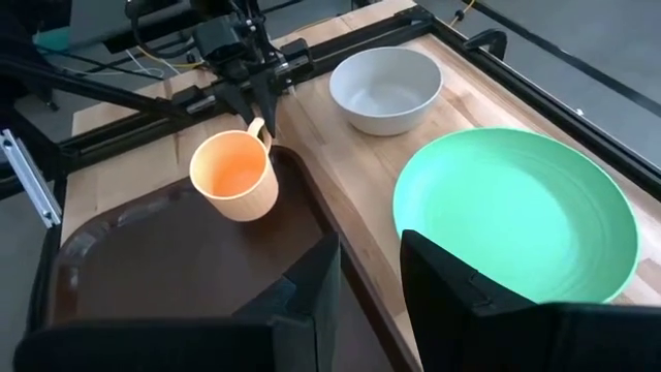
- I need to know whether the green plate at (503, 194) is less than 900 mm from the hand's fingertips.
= Yes.
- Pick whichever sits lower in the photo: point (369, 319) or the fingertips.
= Point (369, 319).
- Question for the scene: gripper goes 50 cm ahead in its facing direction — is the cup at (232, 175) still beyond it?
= No.
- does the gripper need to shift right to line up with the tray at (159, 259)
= No.
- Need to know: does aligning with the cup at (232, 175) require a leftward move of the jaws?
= Yes.
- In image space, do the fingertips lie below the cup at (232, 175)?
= Yes.
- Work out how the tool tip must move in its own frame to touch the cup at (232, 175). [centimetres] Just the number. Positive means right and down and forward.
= -14.2, 7.9, 30.7
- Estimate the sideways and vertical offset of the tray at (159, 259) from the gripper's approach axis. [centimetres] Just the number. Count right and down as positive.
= -24.5, 18.9
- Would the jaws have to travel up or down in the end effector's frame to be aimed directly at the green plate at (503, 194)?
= down
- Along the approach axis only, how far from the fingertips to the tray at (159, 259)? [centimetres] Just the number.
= 28.2
